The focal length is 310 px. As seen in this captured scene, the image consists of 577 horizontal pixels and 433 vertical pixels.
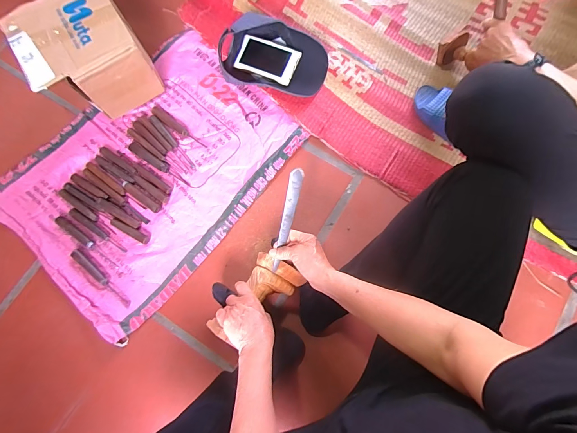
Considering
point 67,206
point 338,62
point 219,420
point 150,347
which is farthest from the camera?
point 338,62

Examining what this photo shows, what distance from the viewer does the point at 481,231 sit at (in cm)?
40.8

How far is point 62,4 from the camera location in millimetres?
660

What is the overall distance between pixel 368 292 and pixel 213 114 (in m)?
0.578

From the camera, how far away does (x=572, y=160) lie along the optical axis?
0.402 meters

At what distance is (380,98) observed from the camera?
0.782 meters

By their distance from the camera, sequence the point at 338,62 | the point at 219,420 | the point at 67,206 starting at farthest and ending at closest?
the point at 338,62 > the point at 67,206 > the point at 219,420

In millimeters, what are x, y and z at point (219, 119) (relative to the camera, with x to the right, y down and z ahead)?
(-172, -242, 778)

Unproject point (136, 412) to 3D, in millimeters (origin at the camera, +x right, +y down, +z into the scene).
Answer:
(-303, 391, 624)

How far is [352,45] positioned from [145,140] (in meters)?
0.583

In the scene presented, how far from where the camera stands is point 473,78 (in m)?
0.385

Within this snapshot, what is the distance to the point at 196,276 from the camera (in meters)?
0.689

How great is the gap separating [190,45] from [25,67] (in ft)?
1.211

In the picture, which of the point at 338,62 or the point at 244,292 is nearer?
the point at 244,292

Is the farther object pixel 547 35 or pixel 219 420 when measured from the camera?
pixel 547 35

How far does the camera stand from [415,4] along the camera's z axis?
2.759 ft

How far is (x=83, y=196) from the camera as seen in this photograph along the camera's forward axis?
2.363ft

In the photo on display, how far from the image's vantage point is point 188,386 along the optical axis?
0.637m

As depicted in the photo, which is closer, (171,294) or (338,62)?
(171,294)

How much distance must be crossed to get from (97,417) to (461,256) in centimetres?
72.0

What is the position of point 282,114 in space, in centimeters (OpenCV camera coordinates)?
(-1.4, -25.4, 77.7)

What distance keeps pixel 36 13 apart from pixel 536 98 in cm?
90.6

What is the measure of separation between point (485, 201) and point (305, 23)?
0.697m
